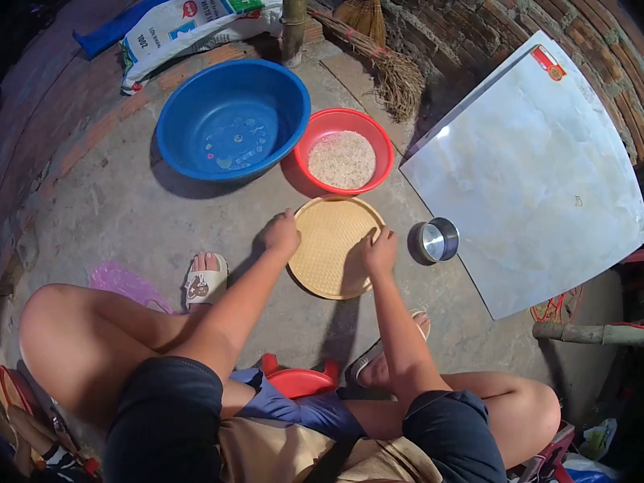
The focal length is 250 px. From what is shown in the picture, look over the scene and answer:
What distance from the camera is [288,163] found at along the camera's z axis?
2.209 feet

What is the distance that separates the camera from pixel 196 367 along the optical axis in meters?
0.214

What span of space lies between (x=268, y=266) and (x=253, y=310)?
0.100 metres

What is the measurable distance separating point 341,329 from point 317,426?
1.042ft

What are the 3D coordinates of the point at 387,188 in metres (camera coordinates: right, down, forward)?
(0.186, -0.151, 0.684)

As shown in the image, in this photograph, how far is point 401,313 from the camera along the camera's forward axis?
1.353 feet

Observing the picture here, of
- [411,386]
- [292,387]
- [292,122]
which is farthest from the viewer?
[292,122]

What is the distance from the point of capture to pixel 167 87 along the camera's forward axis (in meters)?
0.581

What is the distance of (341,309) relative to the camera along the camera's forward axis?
0.621m

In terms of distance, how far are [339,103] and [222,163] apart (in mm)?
421

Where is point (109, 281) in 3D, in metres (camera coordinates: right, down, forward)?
(-0.617, 0.118, 0.514)

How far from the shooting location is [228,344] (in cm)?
31.4

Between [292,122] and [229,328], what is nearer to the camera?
[229,328]

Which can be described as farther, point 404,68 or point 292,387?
point 404,68

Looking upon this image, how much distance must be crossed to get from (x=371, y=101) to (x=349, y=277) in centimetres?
57.6

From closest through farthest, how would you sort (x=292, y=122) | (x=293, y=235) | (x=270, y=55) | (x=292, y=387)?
(x=292, y=387) → (x=293, y=235) → (x=292, y=122) → (x=270, y=55)

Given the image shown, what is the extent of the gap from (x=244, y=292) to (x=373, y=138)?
0.578 meters

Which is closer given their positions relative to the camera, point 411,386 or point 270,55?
point 411,386

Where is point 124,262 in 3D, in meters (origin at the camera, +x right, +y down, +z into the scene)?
(-0.575, 0.062, 0.553)

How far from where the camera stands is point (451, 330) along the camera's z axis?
63.8 cm

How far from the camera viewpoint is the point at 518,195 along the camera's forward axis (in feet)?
1.559

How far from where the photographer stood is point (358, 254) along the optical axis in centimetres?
63.3

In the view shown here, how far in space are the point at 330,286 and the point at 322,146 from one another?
1.278 feet
